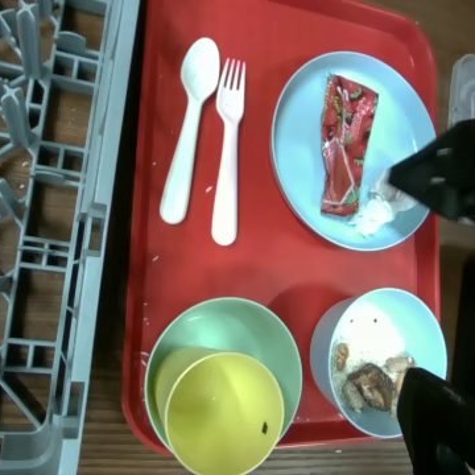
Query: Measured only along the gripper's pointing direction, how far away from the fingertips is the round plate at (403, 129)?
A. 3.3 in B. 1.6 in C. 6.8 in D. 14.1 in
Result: D
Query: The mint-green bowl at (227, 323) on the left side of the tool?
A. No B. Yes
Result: A
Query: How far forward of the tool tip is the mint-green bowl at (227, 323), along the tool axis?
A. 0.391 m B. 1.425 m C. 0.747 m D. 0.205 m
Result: D
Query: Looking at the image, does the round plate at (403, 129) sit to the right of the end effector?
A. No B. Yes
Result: B
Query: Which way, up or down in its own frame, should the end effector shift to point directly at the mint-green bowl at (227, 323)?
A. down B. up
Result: A
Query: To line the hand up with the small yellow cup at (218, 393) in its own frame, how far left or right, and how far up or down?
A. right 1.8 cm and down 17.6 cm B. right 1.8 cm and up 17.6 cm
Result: A
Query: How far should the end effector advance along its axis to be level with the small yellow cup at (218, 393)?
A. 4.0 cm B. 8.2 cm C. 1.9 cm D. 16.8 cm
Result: D
